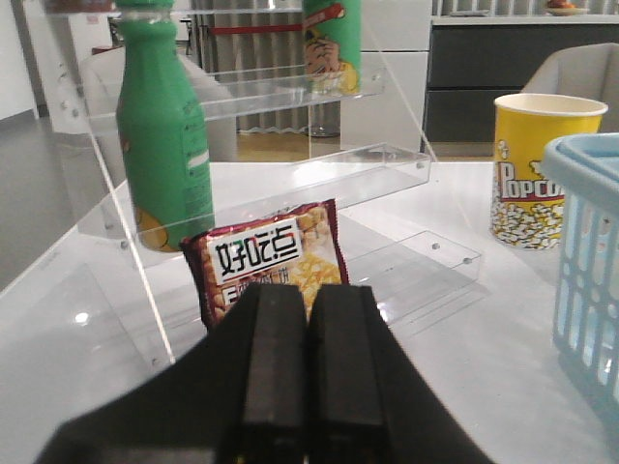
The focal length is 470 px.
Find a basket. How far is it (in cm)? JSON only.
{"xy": [581, 161], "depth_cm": 32.7}
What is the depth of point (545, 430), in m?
0.347
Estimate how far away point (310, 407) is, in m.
0.075
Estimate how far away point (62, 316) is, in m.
0.483
